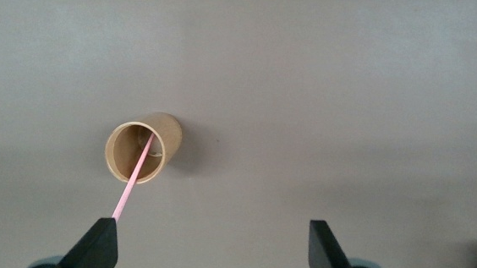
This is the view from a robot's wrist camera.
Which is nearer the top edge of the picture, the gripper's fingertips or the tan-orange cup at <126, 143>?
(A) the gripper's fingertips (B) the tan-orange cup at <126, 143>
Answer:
(B)
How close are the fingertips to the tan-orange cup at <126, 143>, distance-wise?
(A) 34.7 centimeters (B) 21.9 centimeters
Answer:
(A)
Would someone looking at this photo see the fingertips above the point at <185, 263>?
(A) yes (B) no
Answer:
(A)
